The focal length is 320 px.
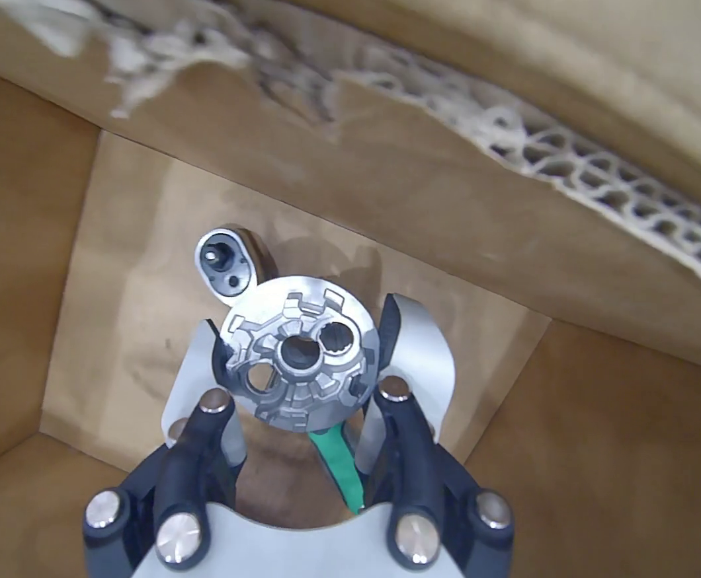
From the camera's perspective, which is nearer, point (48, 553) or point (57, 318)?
point (48, 553)

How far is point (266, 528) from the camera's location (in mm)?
56

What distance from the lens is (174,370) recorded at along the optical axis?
0.19 meters

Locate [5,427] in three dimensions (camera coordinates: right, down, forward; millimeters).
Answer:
(-220, 88, 167)

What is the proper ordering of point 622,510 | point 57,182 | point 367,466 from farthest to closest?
point 57,182, point 622,510, point 367,466

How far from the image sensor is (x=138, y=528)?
0.194ft

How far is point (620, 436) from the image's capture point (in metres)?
0.13

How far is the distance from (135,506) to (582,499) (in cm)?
16.6

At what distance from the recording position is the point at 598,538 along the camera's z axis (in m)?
0.12

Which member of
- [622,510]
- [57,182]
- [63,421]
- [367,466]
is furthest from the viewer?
[63,421]

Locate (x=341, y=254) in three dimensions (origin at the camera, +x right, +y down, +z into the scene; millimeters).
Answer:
(-7, -17, 190)

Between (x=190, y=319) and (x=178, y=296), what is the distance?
0.02 meters

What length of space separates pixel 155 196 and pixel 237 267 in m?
0.07

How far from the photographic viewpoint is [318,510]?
0.694ft

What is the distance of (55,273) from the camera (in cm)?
16.9

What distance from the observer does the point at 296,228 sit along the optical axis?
7.34 inches

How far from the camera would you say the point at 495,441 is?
0.20m

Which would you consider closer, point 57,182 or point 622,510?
point 622,510

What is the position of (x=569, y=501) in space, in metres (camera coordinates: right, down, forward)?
(0.095, 0.093, 0.138)

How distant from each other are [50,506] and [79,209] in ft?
0.58

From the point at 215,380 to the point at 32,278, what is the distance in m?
0.15

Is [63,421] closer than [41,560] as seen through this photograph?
No

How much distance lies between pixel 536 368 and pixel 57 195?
28.6cm
